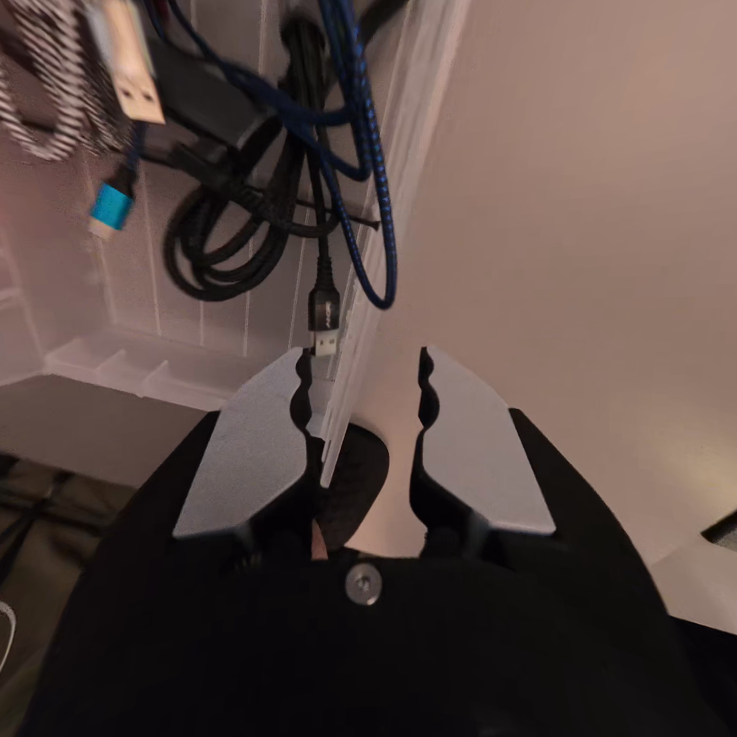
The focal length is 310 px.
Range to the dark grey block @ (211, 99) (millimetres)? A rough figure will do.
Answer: 108 mm
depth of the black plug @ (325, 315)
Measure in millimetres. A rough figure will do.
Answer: 150 mm
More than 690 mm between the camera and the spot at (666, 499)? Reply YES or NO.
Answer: NO
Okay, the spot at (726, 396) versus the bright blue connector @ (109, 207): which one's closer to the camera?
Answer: the bright blue connector @ (109, 207)
